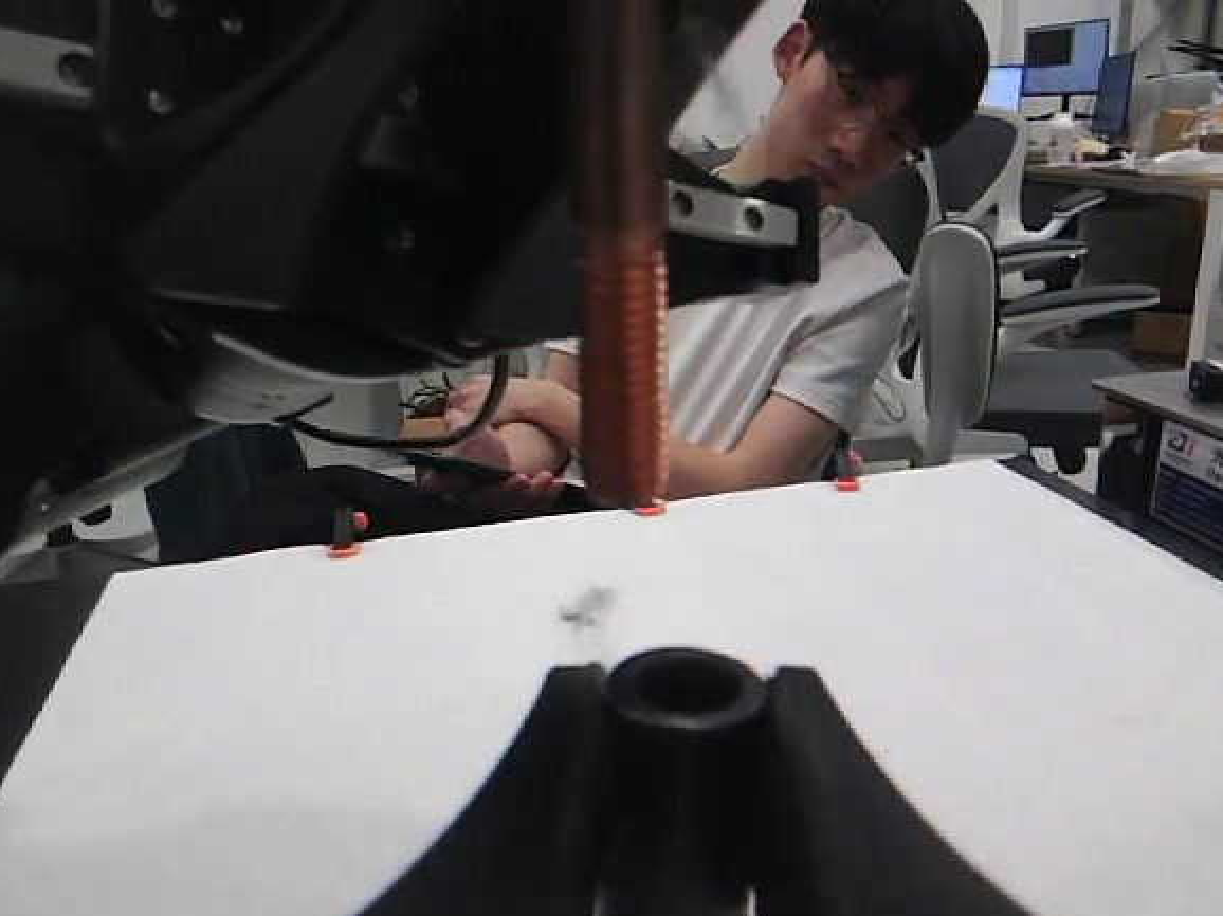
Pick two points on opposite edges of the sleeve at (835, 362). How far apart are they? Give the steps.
Physical span ~ 12.6 cm
Endpoints: (813, 411), (868, 292)
Span in pixels = sqrt((868 - 813)**2 + (411 - 292)**2) = 131 px
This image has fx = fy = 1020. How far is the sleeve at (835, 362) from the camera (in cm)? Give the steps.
Depth = focal length * physical span / span in pixels = 1020 * 12.6 / 131 = 98.1 cm
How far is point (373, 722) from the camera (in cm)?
45.9
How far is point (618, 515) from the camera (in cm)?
68.8
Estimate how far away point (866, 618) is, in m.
0.544
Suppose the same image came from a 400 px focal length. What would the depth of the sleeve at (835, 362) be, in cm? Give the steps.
Depth = focal length * physical span / span in pixels = 400 * 12.6 / 131 = 38.5 cm
